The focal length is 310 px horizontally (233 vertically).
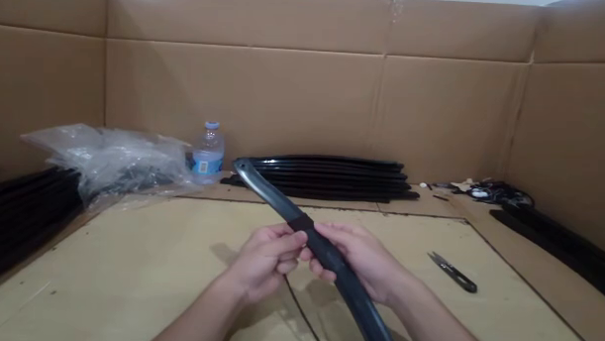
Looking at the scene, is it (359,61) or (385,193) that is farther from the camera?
(385,193)

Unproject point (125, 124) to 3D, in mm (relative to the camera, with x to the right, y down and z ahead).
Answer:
(-484, -161, 839)

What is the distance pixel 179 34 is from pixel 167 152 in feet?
1.266

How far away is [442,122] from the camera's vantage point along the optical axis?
2.676ft

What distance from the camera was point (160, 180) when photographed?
718 millimetres

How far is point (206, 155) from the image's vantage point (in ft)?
2.524

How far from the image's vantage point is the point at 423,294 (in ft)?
1.246

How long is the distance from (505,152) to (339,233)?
675 mm

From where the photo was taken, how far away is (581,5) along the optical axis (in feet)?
1.921

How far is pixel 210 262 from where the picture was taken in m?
0.553

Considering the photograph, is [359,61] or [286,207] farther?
[359,61]

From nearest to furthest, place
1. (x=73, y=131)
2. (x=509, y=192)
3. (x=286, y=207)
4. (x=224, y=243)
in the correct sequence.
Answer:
(x=286, y=207) → (x=224, y=243) → (x=73, y=131) → (x=509, y=192)

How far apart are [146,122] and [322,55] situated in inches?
20.78

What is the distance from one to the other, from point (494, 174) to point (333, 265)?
0.685m

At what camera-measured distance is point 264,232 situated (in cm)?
46.2

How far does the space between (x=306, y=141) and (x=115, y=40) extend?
608 millimetres

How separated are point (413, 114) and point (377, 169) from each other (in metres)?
0.209

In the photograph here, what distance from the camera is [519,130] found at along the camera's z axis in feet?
2.619

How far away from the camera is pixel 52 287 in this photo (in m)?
0.483

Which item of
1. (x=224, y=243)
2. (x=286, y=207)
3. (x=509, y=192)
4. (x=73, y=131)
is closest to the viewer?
(x=286, y=207)

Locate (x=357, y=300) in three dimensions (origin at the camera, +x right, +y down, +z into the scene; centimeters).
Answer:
(5.8, 17.3, 40.5)

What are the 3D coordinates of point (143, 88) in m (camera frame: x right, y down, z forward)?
(-0.422, -0.279, 0.774)

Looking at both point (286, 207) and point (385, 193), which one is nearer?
point (286, 207)
